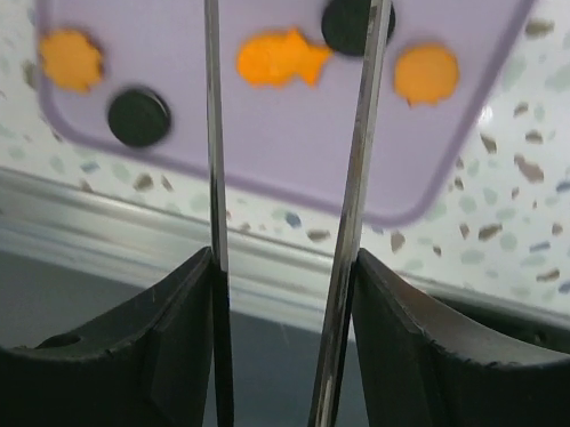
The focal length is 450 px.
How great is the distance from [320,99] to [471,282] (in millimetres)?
214

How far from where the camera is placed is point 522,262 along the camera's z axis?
1.242ft

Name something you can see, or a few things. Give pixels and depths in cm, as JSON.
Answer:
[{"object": "fish cookie", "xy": [282, 58], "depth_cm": 29.1}]

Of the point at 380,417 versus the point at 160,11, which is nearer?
the point at 380,417

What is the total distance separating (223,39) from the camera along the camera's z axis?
0.302 meters

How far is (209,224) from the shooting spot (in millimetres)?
388

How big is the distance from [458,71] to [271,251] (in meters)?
0.210

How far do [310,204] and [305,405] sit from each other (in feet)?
0.856

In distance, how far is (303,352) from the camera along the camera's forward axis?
17.99 inches

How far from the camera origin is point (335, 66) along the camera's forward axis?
0.304 meters

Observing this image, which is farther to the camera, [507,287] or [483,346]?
[507,287]

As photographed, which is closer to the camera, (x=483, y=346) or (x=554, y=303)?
(x=483, y=346)

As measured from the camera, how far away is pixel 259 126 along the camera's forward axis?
333 millimetres

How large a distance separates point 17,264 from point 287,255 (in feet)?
0.862

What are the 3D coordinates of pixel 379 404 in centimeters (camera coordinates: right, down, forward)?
(2.2, 4.5, 10.5)

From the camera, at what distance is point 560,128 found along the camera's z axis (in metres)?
0.314

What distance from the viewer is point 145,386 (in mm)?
71

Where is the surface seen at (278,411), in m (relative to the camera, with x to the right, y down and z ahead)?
(-0.008, 0.225, 0.512)
